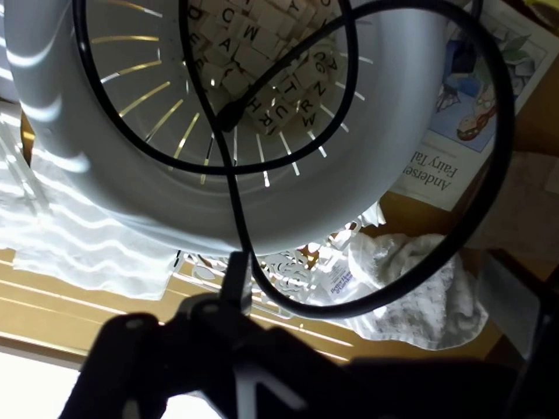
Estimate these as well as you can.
(1) Find how much deeper the point at x=259, y=110 is than the point at x=215, y=235 in this image. In cm, please.
Solution: Approximately 8.5 cm.
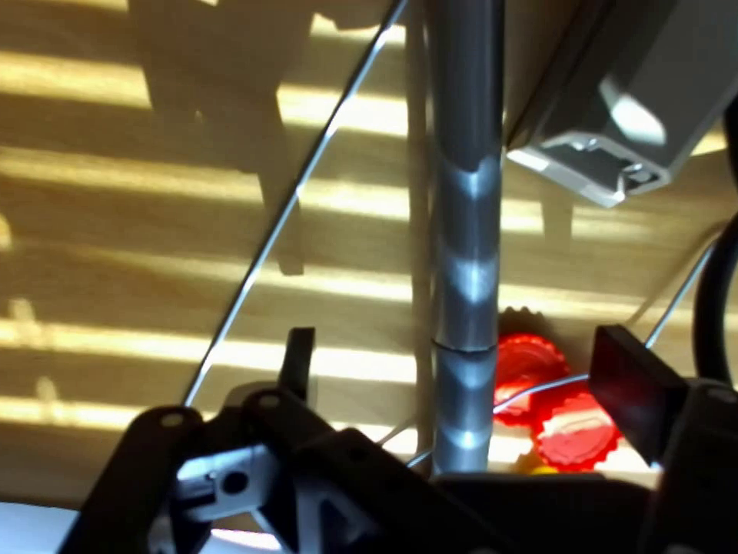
(2) Find how much deeper the point at x=46, y=66 is than the point at x=659, y=368 in this image. In cm, please.
Solution: Approximately 2.7 cm.
